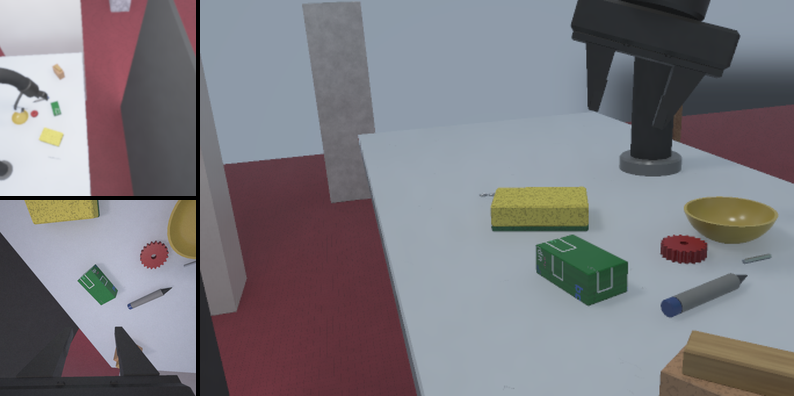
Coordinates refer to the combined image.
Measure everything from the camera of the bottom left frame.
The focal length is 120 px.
[request] Calculate the distance from the gear at (152, 250) to the marker at (148, 298). Use metres.
[reply] 0.093
[request] the gear at (152, 250) or the point at (13, 243) nearer to camera
[reply] gear at (152, 250)
[request] Please give distance of the point at (186, 377) from the point at (29, 356). Use metres.
[reply] 0.694
[request] How far does the marker at (148, 298) lie from the point of view of this shot in metres?
[reply] 0.230
